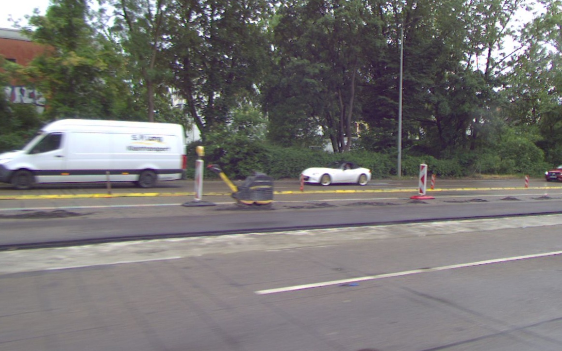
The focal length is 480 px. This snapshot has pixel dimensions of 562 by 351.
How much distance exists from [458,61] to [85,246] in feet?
123

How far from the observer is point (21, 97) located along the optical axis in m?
27.0

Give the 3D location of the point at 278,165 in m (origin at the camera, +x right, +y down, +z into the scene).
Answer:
(-0.09, -0.53, 26.22)

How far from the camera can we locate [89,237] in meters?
8.23

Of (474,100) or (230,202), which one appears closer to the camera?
(230,202)

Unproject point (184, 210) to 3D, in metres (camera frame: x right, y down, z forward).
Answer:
(-2.29, 0.79, 11.59)

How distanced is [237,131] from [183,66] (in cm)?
520

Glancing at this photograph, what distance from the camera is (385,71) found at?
31.2m

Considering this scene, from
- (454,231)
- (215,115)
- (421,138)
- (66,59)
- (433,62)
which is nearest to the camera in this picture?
(454,231)

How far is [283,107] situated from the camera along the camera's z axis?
2873cm

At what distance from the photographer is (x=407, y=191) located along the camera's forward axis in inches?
703

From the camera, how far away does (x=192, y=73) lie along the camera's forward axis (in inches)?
1007

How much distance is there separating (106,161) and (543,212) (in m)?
15.1

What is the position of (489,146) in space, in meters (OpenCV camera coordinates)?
(18.13, -2.38, 40.56)

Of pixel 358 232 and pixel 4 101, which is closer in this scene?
pixel 358 232

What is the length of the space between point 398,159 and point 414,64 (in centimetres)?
616

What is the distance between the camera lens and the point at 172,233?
9.02 meters

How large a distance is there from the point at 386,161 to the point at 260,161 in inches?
354

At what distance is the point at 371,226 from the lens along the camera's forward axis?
10312 mm

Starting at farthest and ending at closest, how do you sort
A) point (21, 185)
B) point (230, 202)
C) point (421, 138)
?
1. point (421, 138)
2. point (21, 185)
3. point (230, 202)

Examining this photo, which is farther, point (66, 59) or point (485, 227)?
point (66, 59)

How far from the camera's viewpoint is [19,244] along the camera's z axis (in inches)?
303

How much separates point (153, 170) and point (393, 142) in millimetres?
18642
